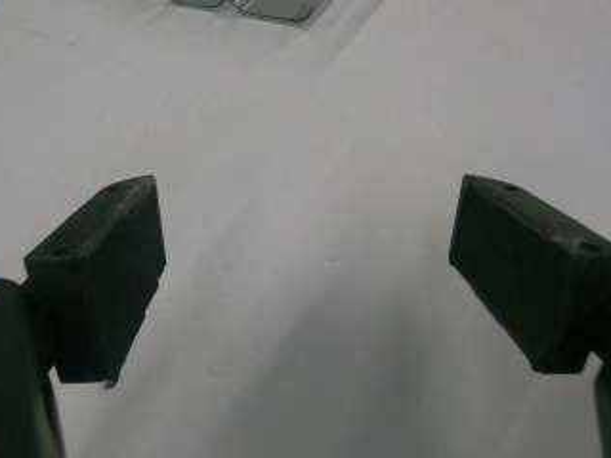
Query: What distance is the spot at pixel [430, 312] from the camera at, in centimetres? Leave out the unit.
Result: 12
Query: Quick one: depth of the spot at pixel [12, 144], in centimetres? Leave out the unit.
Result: 21
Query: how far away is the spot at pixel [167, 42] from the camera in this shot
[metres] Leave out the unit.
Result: 0.24
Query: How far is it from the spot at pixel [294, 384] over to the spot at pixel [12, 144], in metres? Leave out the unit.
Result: 0.20
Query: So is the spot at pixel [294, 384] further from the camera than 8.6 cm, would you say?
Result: yes
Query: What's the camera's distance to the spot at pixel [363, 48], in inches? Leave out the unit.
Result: 8
